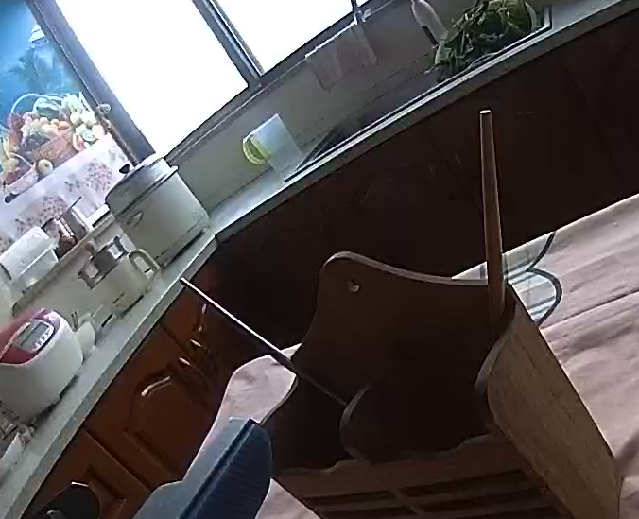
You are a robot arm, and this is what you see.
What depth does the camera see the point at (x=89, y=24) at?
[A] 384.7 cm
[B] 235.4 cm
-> B
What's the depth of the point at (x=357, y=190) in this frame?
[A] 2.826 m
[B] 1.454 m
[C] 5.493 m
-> B
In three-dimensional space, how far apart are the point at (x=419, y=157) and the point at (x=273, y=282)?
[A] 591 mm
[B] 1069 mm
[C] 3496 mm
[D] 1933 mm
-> A
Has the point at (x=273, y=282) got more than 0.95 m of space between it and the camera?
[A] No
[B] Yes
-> B
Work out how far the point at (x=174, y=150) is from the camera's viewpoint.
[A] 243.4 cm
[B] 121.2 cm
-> A
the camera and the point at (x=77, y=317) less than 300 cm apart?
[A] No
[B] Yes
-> B
